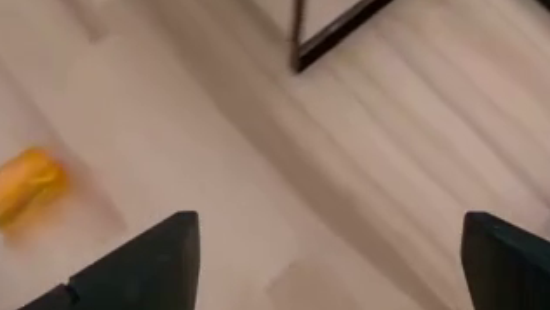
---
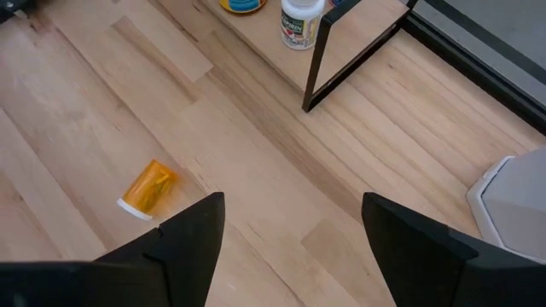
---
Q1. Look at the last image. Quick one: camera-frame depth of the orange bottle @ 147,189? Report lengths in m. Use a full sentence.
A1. The orange bottle @ 147,189 is at a depth of 0.338 m.

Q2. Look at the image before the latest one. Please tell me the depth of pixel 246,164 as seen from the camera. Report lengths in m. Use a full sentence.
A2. Pixel 246,164 is at a depth of 0.447 m.

